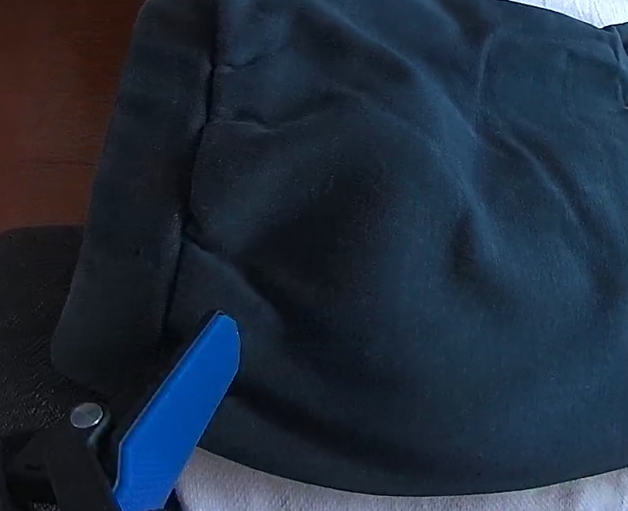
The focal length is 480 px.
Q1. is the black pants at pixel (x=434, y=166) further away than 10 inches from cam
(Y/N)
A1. N

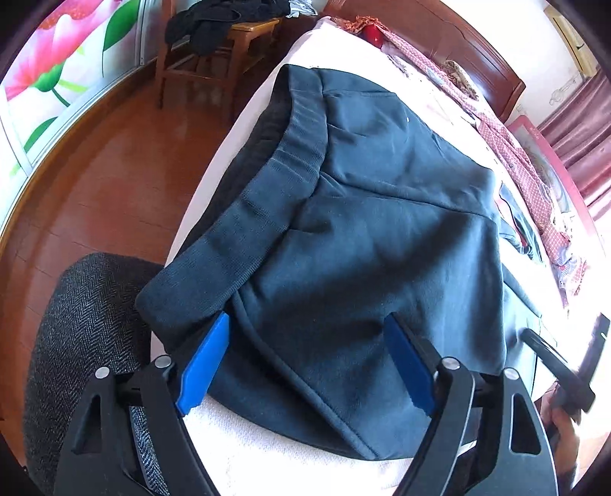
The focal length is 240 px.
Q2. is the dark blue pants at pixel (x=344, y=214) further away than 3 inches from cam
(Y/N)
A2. Y

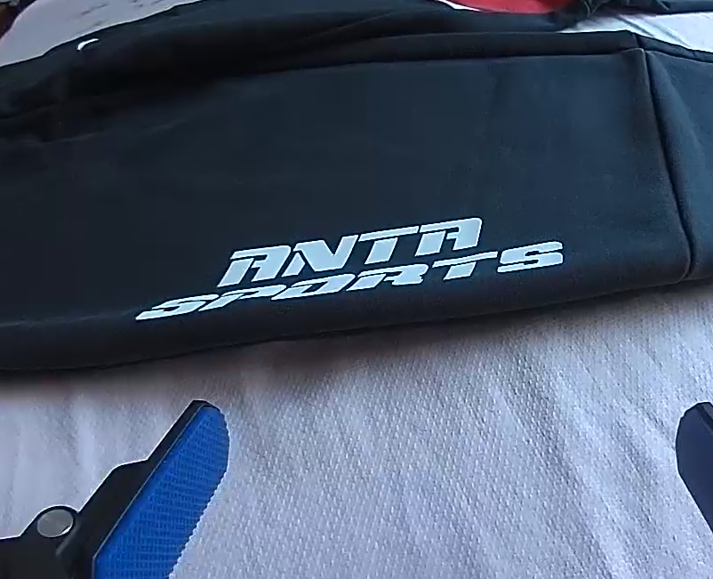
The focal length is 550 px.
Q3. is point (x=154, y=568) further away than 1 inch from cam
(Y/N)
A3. Y

